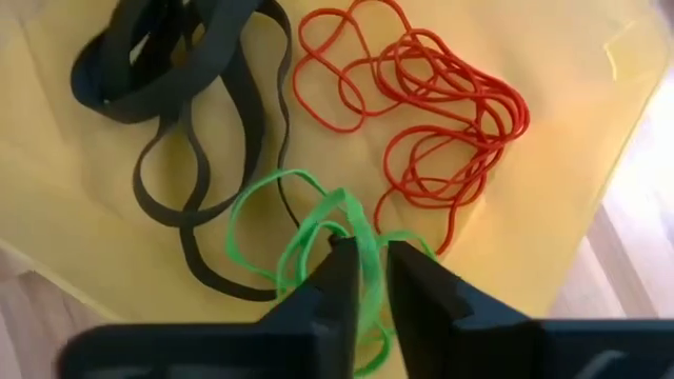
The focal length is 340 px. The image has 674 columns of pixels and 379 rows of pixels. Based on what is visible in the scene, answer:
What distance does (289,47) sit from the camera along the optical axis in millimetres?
168

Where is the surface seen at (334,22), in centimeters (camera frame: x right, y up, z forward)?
(-0.5, 8.8, 18.1)

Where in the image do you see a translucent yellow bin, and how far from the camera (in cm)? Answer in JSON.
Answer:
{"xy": [590, 138], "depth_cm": 19.0}

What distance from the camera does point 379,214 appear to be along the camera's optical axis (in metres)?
0.17

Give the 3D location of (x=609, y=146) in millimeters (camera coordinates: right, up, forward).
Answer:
(150, 24, 192)

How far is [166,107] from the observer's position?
0.14 meters

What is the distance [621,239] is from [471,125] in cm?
10.5

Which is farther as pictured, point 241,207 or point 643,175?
point 643,175

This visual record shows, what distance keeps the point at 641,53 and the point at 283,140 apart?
217mm

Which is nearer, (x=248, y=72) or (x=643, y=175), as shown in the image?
(x=248, y=72)

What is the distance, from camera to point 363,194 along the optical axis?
0.555 ft

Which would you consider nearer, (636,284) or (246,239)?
(246,239)

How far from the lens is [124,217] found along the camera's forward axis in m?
0.16

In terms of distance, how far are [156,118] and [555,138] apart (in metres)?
0.21

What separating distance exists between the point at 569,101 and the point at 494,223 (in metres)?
0.08

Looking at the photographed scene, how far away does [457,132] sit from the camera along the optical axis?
17.7cm

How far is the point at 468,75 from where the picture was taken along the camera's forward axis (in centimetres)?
18.0

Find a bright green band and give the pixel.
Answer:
(306, 225)

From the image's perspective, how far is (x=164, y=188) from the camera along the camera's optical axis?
16.1 cm
